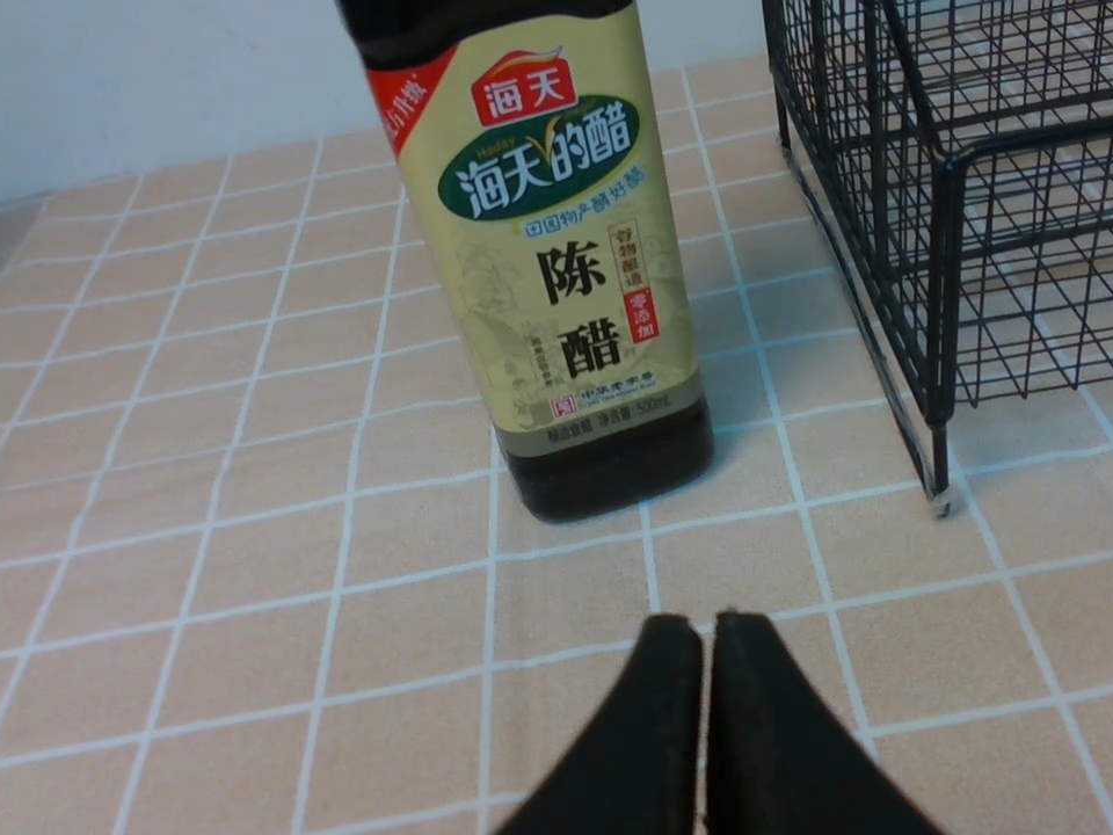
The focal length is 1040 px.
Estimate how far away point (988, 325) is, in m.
0.36
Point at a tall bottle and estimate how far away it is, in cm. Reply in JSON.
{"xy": [511, 91], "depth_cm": 22.6}
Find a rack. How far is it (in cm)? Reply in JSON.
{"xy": [1057, 264], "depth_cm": 37.8}
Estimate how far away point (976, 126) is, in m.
0.46
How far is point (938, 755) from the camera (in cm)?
25.0
